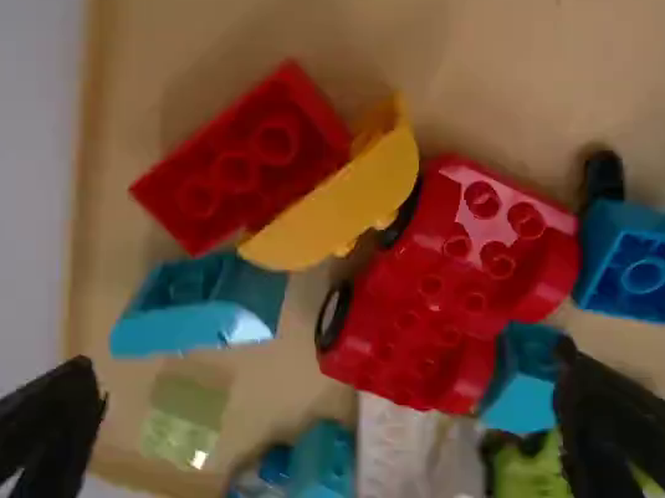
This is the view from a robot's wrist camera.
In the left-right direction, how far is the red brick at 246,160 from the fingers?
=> Left 0.9 inches.
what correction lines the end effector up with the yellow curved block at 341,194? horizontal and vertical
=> Right 0.2 inches, then up 0.6 inches.
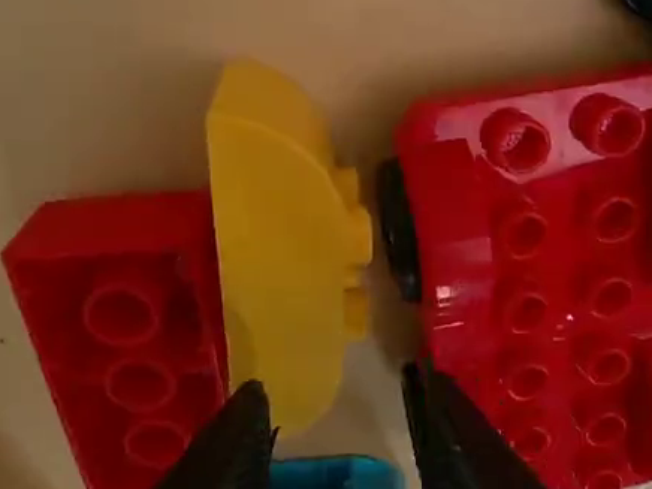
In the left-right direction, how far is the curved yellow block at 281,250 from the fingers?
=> Left 0.4 inches.
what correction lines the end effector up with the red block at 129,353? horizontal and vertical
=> Left 1.5 inches, then up 0.2 inches.
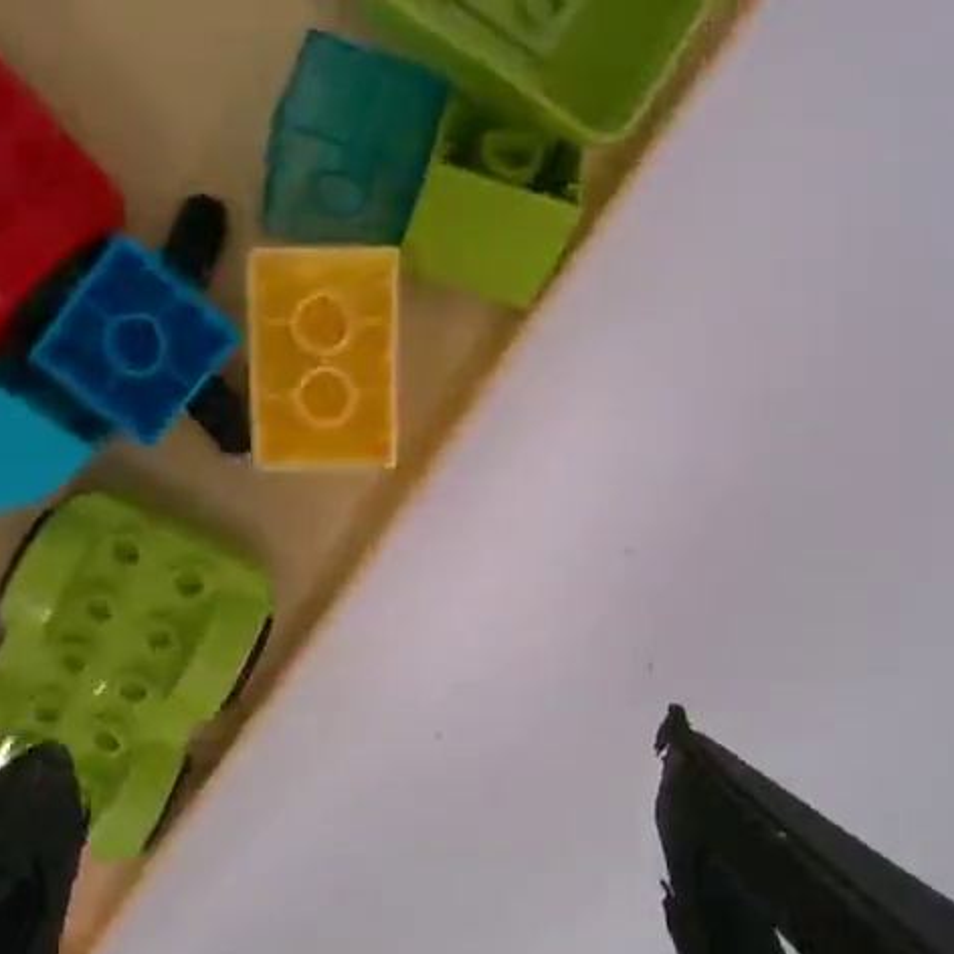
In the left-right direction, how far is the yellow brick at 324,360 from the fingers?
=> Left 0.4 inches.
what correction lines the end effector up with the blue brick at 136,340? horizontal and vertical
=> Left 2.0 inches, then up 1.1 inches.
